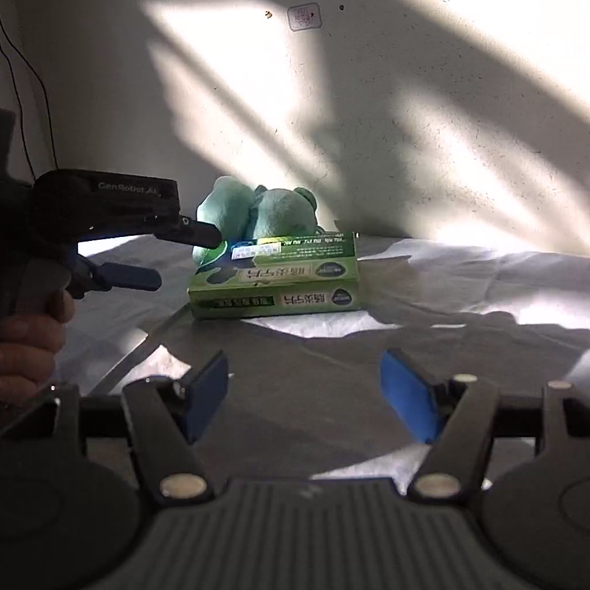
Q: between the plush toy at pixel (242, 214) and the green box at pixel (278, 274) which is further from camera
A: The plush toy
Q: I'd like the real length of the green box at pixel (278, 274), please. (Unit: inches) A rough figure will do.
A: Around 5 inches
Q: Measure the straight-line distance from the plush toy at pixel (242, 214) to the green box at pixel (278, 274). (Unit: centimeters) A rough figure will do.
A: Around 9 centimeters
